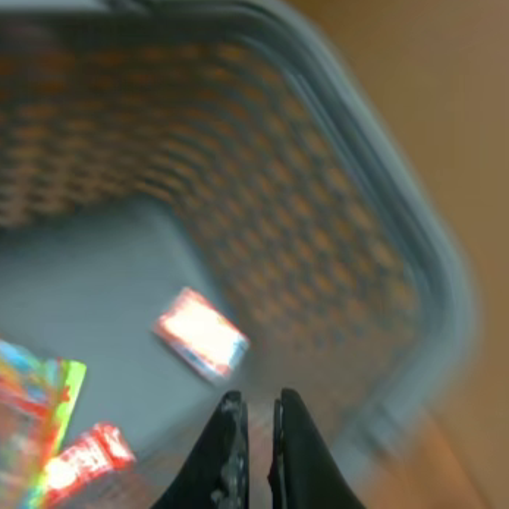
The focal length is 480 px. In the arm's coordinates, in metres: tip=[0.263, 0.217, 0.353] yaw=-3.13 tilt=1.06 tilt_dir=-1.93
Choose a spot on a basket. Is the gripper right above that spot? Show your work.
Basket: at (393, 179)
Spot straight below the gripper: (11, 473)
Gap right in the image ~ 0.171 m
Gap up in the image ~ 0.186 m
Image right, in the arm's axes = (cos(yaw), sin(yaw)) = (cos(-3.13), sin(-3.13)) = (-1.000, -0.012)
Image up, in the arm's axes = (-sin(yaw), cos(yaw)) = (0.012, -1.000)
Move = gap right * image right + gap up * image up = 0.171 * (-1.000, -0.012) + 0.186 * (0.012, -1.000) = (-0.169, -0.188) m
Target = tip + move = (0.263, 0.217) + (-0.169, -0.188) = (0.094, 0.029) m
Length of the move = sqrt((-0.169)**2 + (-0.188)**2) = 0.253 m
Lined up (within 0.02 m)? 0.253 >= 0.02, so no
